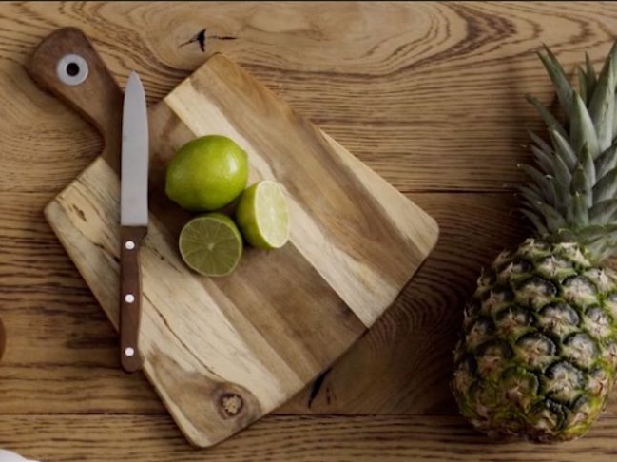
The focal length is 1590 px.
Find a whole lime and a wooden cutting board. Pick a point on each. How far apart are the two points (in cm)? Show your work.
Whole lime: pixel (206, 173), depth ≈ 105.6 cm
Wooden cutting board: pixel (271, 289), depth ≈ 109.4 cm
Gap in the image plane ≈ 8.6 cm
Depth gap = 109.4 − 105.6 = 3.8 cm
Distance = √(gap in the image plane² + depth gap²) = √(8.6² + 3.8²) = 9.4 cm
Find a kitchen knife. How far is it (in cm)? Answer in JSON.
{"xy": [132, 219], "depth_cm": 107.8}
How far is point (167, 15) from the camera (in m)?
1.112
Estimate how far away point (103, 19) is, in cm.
110.9
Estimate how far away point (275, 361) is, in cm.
108.9
